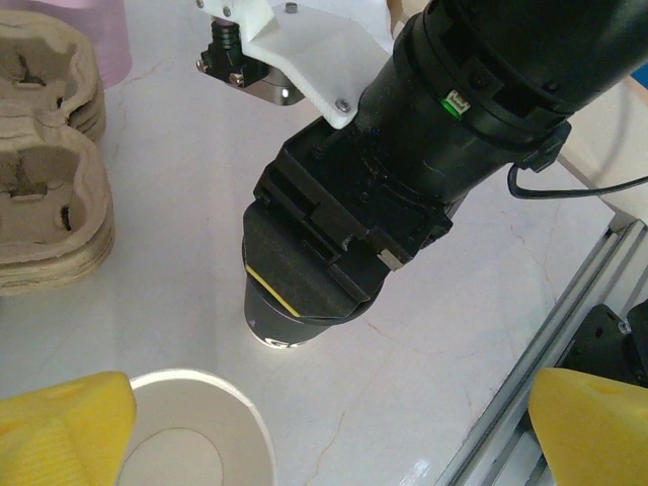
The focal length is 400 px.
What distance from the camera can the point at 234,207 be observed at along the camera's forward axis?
376mm

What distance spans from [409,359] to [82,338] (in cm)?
26.0

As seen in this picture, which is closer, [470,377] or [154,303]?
[154,303]

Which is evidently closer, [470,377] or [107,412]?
[107,412]

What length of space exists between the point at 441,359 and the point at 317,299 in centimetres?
24.0

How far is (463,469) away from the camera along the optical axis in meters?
0.320

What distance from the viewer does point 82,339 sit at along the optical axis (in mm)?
280

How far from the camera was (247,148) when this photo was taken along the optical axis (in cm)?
41.7

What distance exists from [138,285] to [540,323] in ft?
1.294

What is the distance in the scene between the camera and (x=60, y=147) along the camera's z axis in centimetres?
26.5

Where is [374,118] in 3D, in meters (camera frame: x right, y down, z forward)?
(0.017, -0.043, 0.140)

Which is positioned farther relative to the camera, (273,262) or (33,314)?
(33,314)

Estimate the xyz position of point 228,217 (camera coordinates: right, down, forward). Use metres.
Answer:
(-0.089, -0.023, 0.368)

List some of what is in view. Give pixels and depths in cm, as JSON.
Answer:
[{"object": "lidless paper cup", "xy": [197, 435], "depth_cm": 25.3}, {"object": "dark-walled cup", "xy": [275, 326], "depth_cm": 25.7}]

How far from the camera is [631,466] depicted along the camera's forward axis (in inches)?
2.54

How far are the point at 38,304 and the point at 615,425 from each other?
33.4 centimetres

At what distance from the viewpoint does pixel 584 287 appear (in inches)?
18.56

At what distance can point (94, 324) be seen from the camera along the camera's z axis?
28.8 centimetres
